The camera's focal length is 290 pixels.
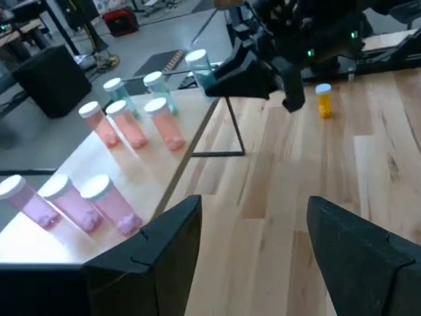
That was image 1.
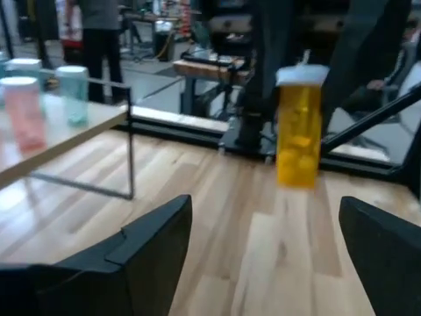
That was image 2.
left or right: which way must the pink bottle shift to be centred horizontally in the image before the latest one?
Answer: right
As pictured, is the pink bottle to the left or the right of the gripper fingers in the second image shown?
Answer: left
